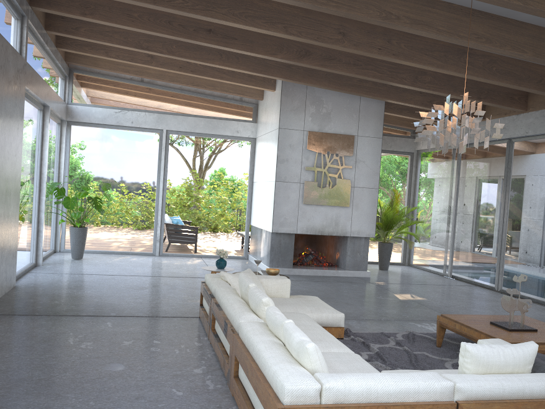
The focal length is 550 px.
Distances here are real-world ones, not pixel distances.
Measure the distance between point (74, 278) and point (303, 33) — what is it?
4.88 meters

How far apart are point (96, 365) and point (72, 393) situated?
615 mm

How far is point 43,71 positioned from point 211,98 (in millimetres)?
3725

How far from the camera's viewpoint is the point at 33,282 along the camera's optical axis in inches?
305

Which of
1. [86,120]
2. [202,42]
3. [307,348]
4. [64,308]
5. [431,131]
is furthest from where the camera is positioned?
[86,120]

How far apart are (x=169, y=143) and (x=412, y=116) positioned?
16.7 ft

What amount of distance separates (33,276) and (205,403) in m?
5.48

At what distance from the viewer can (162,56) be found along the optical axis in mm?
10033

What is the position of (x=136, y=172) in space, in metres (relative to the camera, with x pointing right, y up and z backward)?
(-2.87, 0.66, -11.62)

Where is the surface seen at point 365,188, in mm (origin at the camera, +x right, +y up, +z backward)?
(1783, 295, -10502)

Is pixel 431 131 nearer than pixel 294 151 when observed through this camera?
Yes

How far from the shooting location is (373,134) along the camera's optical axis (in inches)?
413

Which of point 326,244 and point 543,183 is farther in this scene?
point 326,244

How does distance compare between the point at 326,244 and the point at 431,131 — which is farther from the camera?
the point at 326,244

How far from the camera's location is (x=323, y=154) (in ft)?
33.6

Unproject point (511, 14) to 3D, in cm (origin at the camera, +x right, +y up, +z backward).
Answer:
(272, 217, -631)

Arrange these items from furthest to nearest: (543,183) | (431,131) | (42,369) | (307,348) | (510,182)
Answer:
1. (510,182)
2. (543,183)
3. (431,131)
4. (42,369)
5. (307,348)

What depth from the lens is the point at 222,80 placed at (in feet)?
33.9

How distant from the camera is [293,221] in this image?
1020cm

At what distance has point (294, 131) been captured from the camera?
10147mm

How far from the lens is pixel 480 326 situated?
516cm

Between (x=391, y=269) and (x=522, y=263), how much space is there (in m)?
3.32

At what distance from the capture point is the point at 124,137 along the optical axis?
454 inches
